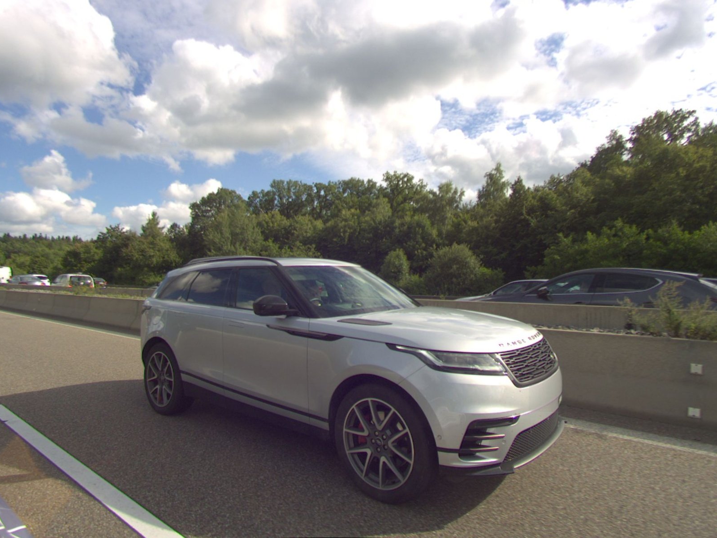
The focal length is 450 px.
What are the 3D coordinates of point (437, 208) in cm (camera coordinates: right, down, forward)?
(990, -749, 5733)

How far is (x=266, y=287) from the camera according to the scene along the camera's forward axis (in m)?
6.19

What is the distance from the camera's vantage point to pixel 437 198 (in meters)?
57.7

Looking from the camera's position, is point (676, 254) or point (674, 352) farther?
point (676, 254)

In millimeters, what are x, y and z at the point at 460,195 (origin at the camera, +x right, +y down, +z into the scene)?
(13304, -9277, 59110)

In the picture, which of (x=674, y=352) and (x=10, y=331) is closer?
(x=674, y=352)

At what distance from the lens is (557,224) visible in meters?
42.2

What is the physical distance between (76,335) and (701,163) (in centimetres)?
4170

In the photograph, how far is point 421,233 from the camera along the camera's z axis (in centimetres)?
5314

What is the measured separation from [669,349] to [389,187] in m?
77.0

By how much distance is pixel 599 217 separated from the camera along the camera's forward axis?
39804 mm

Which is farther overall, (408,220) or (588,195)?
(408,220)

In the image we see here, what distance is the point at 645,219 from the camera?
36.8m

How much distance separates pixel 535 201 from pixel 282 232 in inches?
1489

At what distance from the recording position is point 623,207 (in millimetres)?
39860

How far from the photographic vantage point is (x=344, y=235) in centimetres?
6223

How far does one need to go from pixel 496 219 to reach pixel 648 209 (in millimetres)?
16523

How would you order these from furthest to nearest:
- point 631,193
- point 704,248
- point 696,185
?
point 631,193, point 696,185, point 704,248

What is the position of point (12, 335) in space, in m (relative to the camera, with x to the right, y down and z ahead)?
(-8.99, 1.69, 11.15)

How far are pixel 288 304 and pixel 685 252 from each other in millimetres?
31001

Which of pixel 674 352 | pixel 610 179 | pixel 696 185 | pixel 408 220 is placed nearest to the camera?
pixel 674 352

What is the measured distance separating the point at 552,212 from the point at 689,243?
17.7 m

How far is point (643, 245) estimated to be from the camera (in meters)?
29.8
